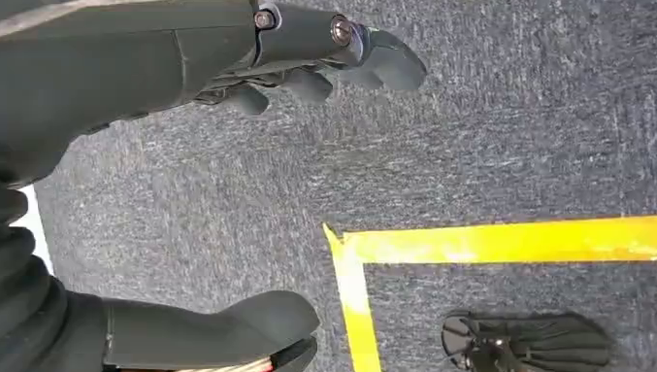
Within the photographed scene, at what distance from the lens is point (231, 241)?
37.71 inches

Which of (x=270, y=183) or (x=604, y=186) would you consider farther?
(x=270, y=183)

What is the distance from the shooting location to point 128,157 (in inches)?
43.60

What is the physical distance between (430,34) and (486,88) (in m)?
0.119

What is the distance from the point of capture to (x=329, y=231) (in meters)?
0.805

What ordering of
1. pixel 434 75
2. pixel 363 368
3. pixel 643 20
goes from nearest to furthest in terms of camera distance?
1. pixel 643 20
2. pixel 434 75
3. pixel 363 368

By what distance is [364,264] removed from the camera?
0.779 meters

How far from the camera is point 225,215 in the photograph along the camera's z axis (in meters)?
0.951

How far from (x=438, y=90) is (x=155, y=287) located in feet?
3.081

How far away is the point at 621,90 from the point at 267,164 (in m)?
0.598

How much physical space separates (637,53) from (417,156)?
31.0cm

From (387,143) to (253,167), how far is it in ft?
1.017

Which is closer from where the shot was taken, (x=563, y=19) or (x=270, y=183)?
(x=563, y=19)

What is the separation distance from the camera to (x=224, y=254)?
0.981 m

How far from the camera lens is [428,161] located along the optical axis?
0.676 metres

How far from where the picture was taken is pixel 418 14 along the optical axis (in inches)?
25.10

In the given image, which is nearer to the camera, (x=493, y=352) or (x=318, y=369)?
(x=493, y=352)

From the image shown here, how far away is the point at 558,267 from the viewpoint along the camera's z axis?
607mm

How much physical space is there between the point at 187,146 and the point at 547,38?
2.485 feet

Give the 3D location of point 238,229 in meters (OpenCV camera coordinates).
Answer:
(-0.205, 0.099, 0.939)

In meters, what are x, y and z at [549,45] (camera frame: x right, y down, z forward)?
(0.295, -0.188, 0.559)

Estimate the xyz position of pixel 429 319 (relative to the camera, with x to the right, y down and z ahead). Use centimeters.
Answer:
(17.6, 23.3, 73.1)

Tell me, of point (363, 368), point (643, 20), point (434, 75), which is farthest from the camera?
point (363, 368)
